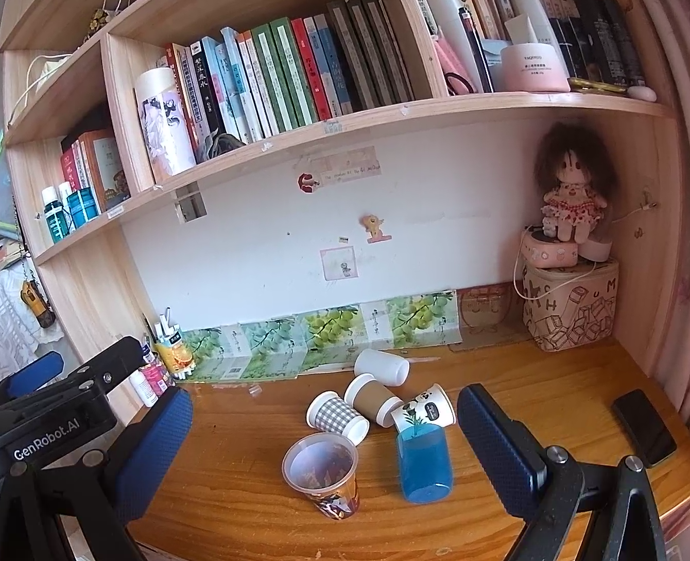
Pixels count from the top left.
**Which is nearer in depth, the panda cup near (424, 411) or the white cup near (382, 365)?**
The panda cup

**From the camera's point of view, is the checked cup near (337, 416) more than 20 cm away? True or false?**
True

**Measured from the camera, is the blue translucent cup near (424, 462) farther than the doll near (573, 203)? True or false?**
False

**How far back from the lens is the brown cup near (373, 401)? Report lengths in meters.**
0.483 m

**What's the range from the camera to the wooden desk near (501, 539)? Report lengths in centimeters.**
24.9 cm

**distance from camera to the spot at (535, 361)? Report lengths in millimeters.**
527 mm

